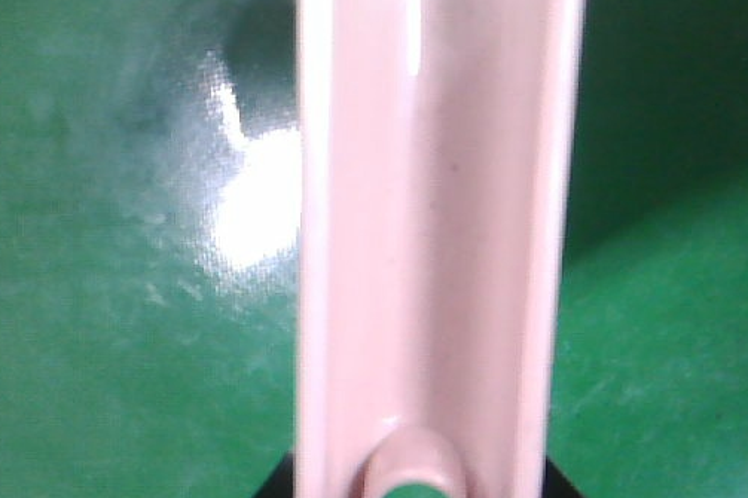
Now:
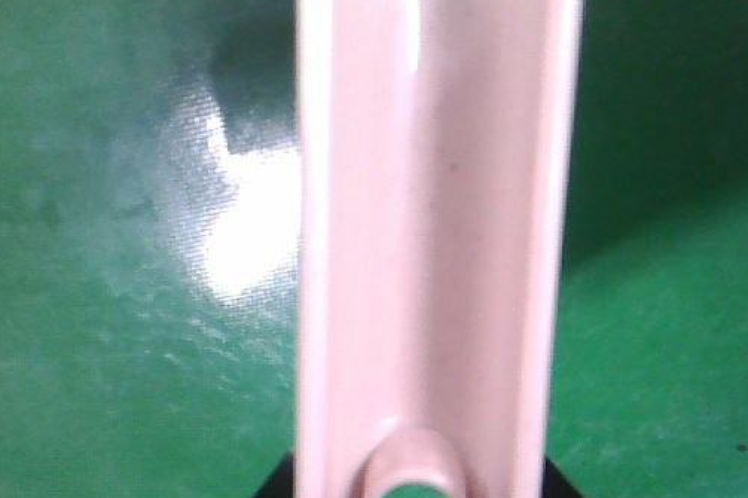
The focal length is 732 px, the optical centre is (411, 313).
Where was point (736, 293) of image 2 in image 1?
out of view
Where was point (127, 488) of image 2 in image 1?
[135, 425]
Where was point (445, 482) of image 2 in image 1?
moved
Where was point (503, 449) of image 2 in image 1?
moved
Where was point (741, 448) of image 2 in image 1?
out of view
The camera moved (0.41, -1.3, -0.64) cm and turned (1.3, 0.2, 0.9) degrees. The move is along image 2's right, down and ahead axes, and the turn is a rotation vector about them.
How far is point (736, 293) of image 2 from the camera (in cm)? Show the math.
Same point in image 1: out of view, so can't triangulate
Depth ≈ 17.3 cm
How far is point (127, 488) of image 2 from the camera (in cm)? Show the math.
Same point in image 1: (135, 425)
Lens distortion: small
Corrected for the turn = (135, 425) rotated by (-1.3, -0.2, -0.9) degrees = (133, 447)
Parallax in y = 447 - 488 = -41 px
Pixels from centre = 447 - 313 = 134 px
Depth = (focal length · move down - pixels from centre · move ahead) / parallax = (732 · (-1.3) - 134 · (-0.64)) / (-41) = (-951.6 - (-85.76)) / (-41) = -865.84 / (-41) = 21.1 cm
